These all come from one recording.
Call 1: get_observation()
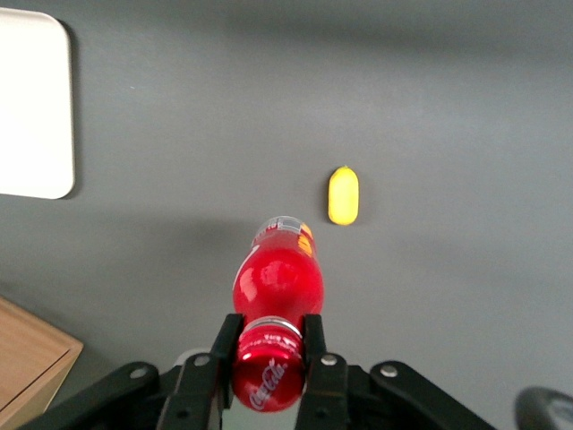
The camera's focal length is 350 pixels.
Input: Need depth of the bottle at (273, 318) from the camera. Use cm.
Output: 13.6 centimeters
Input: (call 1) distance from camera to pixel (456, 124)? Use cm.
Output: 52.6 centimeters
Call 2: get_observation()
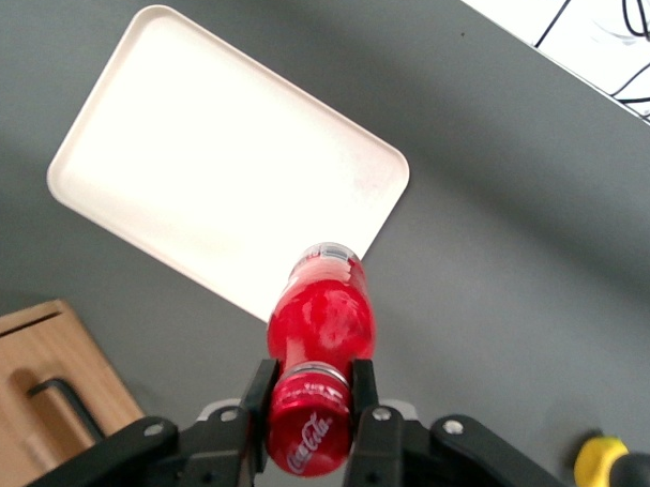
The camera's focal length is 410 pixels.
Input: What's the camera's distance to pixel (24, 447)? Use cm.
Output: 37.0 centimeters
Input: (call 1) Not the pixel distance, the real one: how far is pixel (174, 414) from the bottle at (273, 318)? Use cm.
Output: 6.1 centimeters
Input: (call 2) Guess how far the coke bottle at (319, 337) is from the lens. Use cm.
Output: 15.2 centimeters
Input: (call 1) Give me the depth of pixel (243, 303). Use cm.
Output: 16.0 centimeters
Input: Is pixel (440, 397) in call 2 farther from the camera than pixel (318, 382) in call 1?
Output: yes
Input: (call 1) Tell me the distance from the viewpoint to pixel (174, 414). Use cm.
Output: 7.8 centimeters
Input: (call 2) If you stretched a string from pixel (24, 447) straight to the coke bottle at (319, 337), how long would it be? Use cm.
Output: 37.2 centimeters
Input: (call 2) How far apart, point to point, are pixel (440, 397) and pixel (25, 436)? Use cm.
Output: 46.0 centimeters
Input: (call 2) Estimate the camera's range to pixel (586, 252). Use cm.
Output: 53.8 centimeters
